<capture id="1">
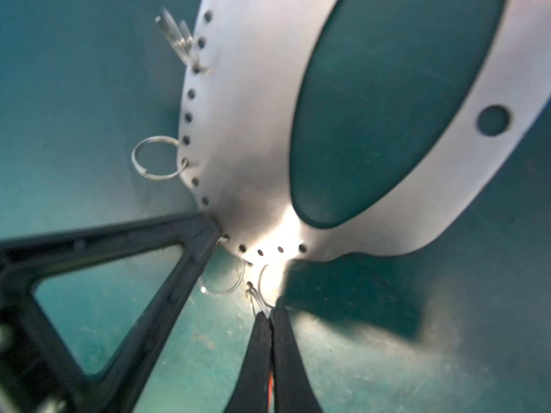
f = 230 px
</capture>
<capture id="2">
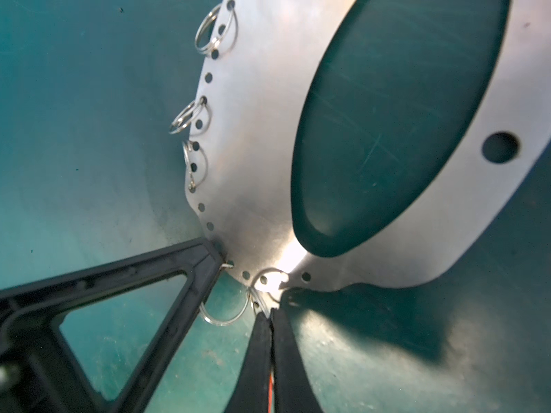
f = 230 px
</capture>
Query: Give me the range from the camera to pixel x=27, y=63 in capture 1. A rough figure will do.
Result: 13 cm
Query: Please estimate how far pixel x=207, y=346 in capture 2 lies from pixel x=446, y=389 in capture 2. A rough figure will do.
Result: 11 cm
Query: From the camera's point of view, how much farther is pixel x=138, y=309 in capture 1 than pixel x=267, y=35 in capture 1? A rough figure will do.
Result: 6 cm
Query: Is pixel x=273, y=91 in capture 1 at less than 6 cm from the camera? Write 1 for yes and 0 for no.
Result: 0
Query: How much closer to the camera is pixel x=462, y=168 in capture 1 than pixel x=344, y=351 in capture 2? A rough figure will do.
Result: 3 cm
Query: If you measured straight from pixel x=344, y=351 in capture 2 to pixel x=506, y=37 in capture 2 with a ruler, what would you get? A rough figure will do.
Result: 12 cm
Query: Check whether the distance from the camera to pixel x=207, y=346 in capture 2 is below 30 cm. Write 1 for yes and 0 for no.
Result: 1
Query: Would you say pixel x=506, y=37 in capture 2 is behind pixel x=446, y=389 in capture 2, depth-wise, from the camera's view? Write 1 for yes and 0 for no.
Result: 0
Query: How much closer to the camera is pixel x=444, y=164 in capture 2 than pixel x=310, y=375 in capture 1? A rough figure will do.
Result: 4 cm
